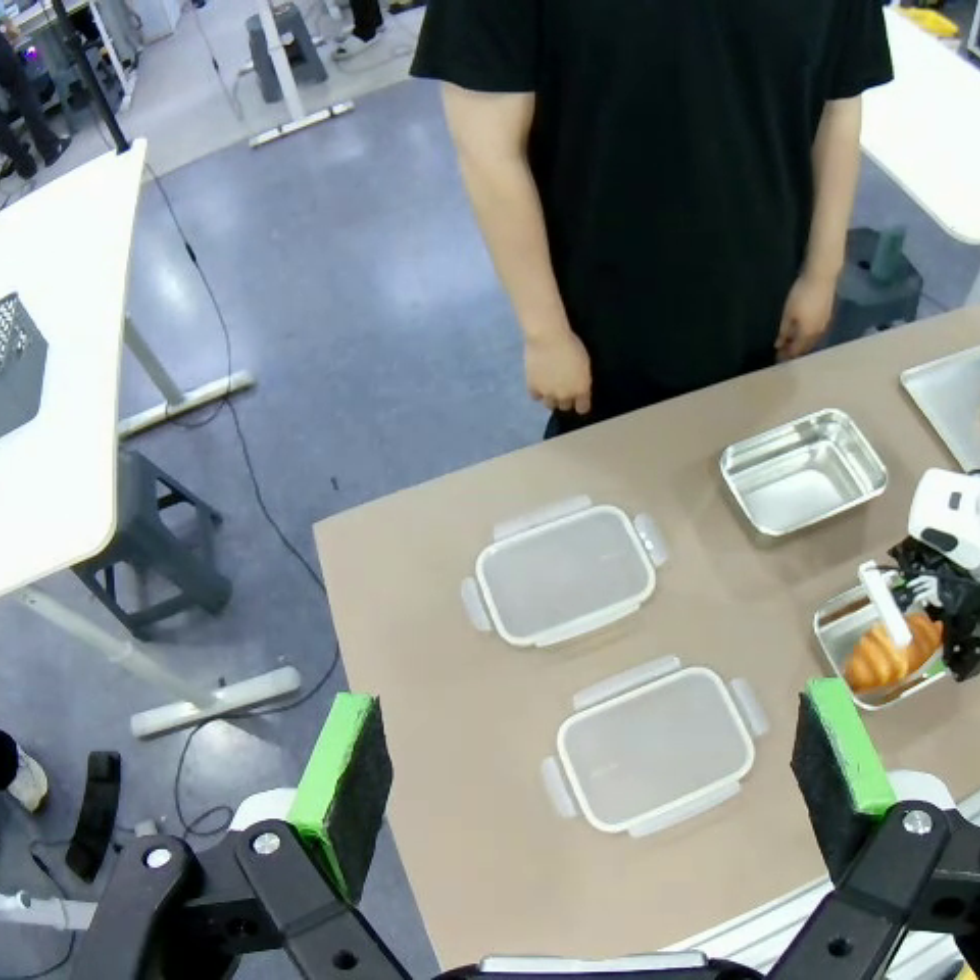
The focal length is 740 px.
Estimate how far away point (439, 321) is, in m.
2.228
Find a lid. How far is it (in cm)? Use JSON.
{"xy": [666, 744], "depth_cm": 73.9}
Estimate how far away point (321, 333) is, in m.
2.233
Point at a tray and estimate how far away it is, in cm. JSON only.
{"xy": [811, 468], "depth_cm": 90.3}
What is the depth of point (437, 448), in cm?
199.5
